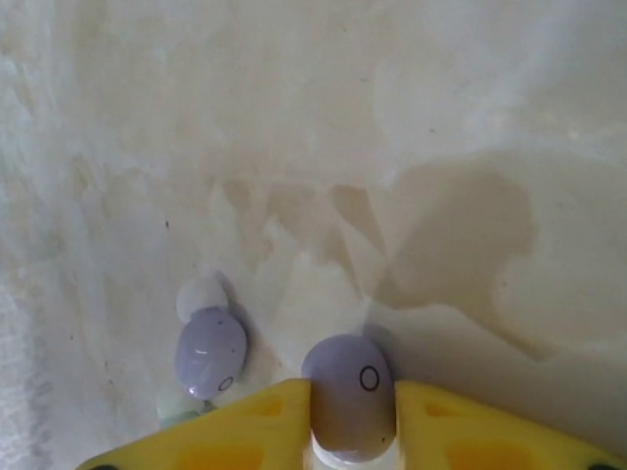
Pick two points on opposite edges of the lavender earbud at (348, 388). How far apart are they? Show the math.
Physical span ≈ 2.1 cm
Edges: (340, 336), (361, 462)
Span in the image = √((361 - 340)² + (462 - 336)²) = 128 px
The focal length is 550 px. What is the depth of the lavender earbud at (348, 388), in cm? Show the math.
Depth = focal length × physical span / span in the image = 550 × 2.1 / 128 = 9.0 cm
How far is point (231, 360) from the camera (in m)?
0.122
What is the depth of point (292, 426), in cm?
7.3
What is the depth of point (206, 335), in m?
0.121
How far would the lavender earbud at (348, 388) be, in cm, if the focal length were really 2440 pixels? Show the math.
Depth = focal length × physical span / span in the image = 2440 × 2.1 / 128 = 40.0 cm
